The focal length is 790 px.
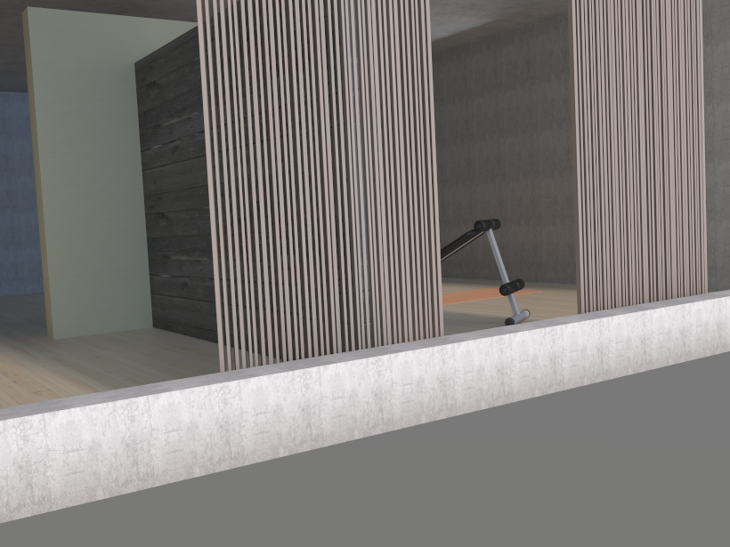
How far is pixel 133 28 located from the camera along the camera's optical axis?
6283mm

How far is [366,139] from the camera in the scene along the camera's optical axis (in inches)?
130

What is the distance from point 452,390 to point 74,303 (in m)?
3.80

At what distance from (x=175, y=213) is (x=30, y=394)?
216 centimetres

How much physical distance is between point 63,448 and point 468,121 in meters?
7.64

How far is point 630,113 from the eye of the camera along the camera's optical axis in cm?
429

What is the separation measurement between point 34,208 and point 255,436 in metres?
9.16

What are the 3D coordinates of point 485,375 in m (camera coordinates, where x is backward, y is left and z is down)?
(-3.46, -0.53, 0.45)

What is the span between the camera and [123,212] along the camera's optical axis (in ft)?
20.6

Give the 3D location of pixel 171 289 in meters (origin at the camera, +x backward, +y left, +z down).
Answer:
(-6.03, 1.49, 0.12)

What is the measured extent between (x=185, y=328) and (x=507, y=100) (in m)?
4.80

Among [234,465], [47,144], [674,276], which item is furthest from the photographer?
[47,144]

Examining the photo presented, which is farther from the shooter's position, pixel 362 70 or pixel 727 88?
pixel 727 88

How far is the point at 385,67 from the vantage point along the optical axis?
339 cm

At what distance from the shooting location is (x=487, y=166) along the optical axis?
9.19 metres

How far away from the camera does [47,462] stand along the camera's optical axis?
242 centimetres

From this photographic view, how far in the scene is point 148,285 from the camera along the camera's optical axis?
6410mm

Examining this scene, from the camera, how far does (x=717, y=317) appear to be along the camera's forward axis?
4.44 m

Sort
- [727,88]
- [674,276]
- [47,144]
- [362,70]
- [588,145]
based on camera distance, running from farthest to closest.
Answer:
[727,88] > [47,144] > [674,276] > [588,145] > [362,70]

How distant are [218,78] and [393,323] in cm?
126

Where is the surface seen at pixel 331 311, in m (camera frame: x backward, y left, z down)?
(-3.24, 0.14, 0.16)

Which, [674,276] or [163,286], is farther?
[163,286]

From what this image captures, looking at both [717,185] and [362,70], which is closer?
[362,70]
